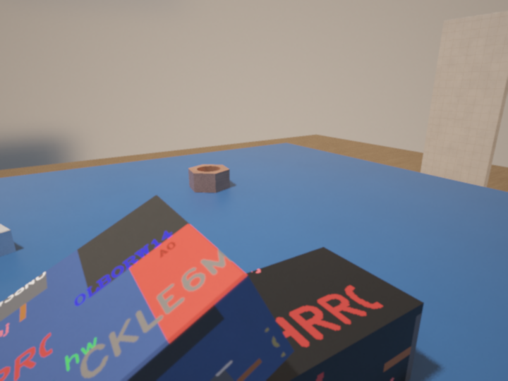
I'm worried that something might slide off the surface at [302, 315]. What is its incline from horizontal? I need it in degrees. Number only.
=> 0
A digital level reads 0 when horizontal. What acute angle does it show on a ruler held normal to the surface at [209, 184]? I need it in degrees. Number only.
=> 0
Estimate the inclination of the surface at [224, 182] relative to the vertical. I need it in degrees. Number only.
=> 0
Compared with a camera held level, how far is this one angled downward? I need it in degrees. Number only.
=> 18
